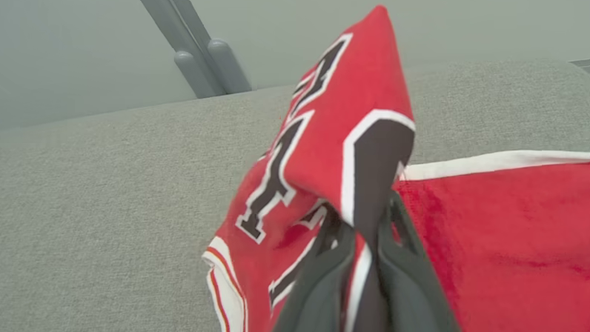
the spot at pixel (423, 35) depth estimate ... 64.9 centimeters.
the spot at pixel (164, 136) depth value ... 40.3 centimeters.
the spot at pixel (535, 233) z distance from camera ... 20.8 centimeters.
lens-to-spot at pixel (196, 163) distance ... 36.6 centimeters.
